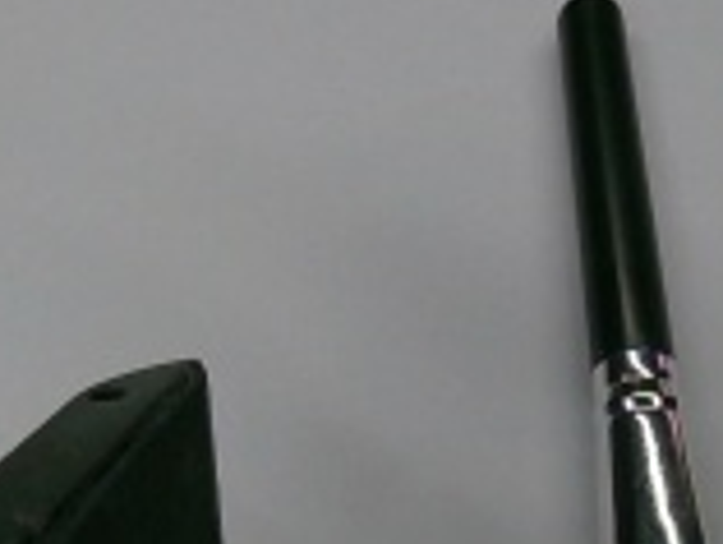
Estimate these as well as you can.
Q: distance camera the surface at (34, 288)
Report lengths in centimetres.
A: Its depth is about 17 cm.
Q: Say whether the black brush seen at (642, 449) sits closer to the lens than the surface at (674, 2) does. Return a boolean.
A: true
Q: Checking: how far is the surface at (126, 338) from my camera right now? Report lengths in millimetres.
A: Estimated at 161 mm.
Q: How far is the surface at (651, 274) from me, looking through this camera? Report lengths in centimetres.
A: Somewhere near 14 cm.
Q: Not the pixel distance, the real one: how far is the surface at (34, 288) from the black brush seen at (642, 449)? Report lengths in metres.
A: Around 0.10 m.
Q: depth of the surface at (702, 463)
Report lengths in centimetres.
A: Somewhere near 13 cm.
